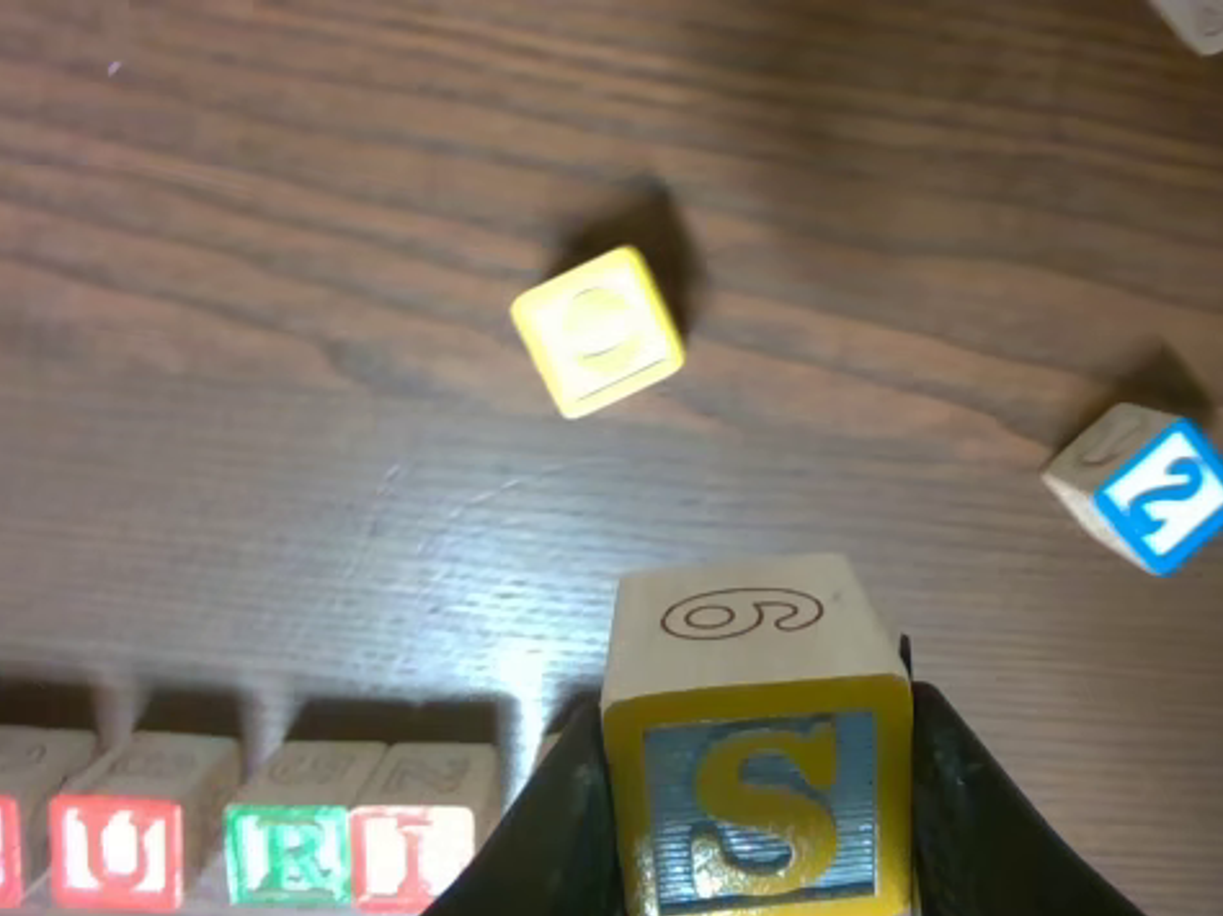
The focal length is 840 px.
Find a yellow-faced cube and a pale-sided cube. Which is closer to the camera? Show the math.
Yellow-faced cube: at (589, 318), depth ≈ 18.5 cm
Pale-sided cube: at (757, 705), depth ≈ 8.1 cm
Compare the depths: 8.1 < 18.5
Answer: pale-sided cube
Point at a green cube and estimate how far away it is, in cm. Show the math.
Pixel: (287, 839)
Edge pixels: (228, 856), (349, 856)
Apparent size = 349 - 228 = 121 px
Physical size ≈ 3.0 cm
Depth = focal length · physical size / apparent size = 840 · 3.0 / 121 = 20.8 cm
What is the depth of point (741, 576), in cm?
10.6
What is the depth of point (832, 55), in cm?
20.6
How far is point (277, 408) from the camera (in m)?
0.216
